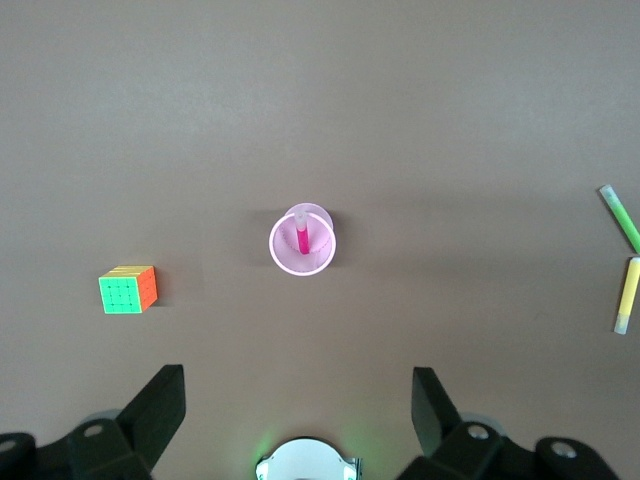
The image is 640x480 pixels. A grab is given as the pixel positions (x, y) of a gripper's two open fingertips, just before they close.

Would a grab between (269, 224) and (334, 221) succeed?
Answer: Yes

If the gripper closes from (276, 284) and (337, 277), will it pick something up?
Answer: No

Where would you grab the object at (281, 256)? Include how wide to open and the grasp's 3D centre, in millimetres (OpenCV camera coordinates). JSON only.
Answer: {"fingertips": [[269, 226], [334, 221]], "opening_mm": 90, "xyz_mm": [-29, -28, 535]}

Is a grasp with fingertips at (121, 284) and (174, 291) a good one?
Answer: No

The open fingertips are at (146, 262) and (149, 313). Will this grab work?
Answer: Yes

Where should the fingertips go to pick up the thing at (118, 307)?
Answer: [[114, 264], [151, 308]]

